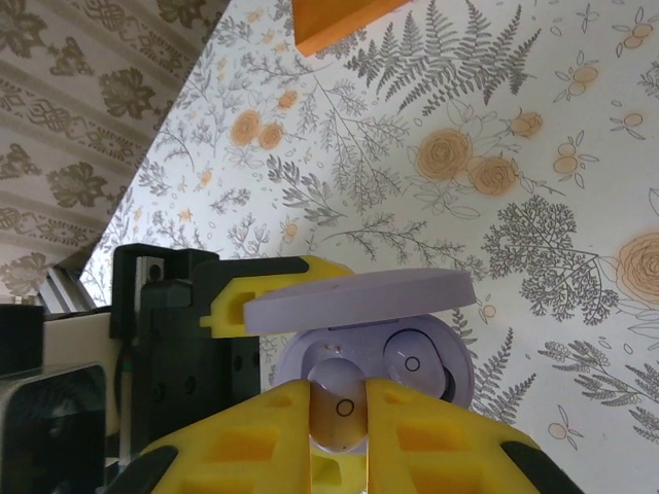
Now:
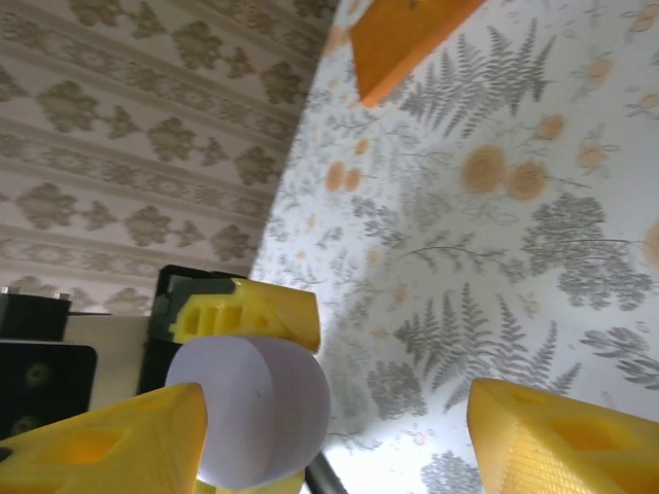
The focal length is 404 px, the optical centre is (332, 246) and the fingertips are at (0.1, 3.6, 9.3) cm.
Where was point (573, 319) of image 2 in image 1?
[532, 328]
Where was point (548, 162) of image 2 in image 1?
[520, 160]
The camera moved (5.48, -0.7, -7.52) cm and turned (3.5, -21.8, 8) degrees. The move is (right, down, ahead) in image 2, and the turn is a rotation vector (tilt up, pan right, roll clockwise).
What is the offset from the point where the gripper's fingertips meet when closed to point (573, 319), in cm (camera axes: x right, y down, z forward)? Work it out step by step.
Same point in image 1: (532, 328)
Lens distortion: small
Corrected for the turn = (532, 328) rotated by (-3.5, 21.8, -8) degrees = (806, 335)
Shift in x = 806 − 573 = 233 px
Pixels from centre = 806 − 332 = 474 px
Depth = (focal length × move right − pixels from centre × move ahead) / shift = (404 × 5.48 − 474 × (-7.52)) / 233 = (2213.92 − (-3564.48)) / 233 = 5778.4 / 233 = 24.8 cm
Right of the camera ≈ 15.0 cm
Down from the camera ≈ 4.5 cm
From the fingertips = (right, down, depth) − fingertips = (15.0, 4.5, 24.8) − (0.1, 3.6, 9.3) = (14.9, 0.9, 15.5) cm
Between the fingers? no
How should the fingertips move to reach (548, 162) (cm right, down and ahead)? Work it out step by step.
Same point in image 1: (520, 160)
Lens distortion: small
Corrected for the turn = (520, 160) rotated by (-3.5, 21.8, -8) degrees = (736, 118)
Shift in x = 736 − 548 = 188 px
Pixels from centre = 736 − 332 = 404 px
Depth = (focal length × move right − pixels from centre × move ahead) / shift = (404 × 5.48 − 404 × (-7.52)) / 188 = (2213.92 − (-3038.08)) / 188 = 5252 / 188 = 27.9 cm
Right of the camera ≈ 15.1 cm
Down from the camera ≈ -5.9 cm
From the fingertips = (right, down, depth) − fingertips = (15.1, -5.9, 27.9) − (0.1, 3.6, 9.3) = (15.0, -9.5, 18.6) cm
Between the fingers? no
